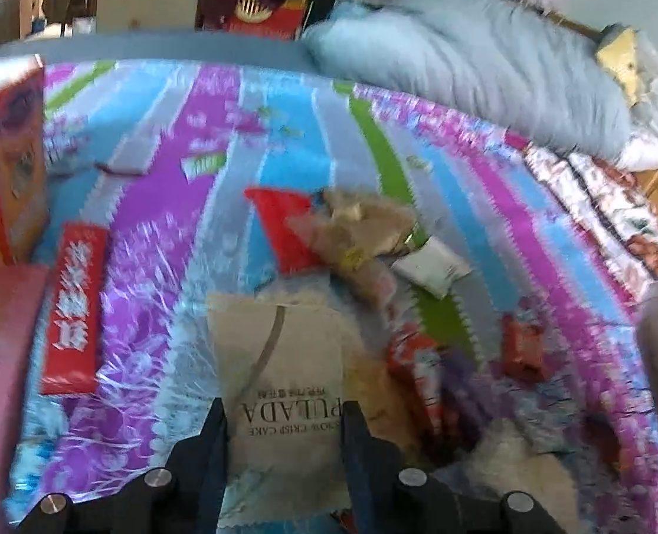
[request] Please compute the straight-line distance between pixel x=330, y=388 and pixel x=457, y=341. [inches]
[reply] 7.3 inches
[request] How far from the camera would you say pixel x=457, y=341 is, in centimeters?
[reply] 26.4 centimeters
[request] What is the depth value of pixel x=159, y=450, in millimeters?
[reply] 143 millimeters
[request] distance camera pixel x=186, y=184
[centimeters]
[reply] 29.0 centimeters
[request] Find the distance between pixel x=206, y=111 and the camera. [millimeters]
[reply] 423 millimeters
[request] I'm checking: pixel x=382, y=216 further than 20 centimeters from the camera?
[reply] Yep
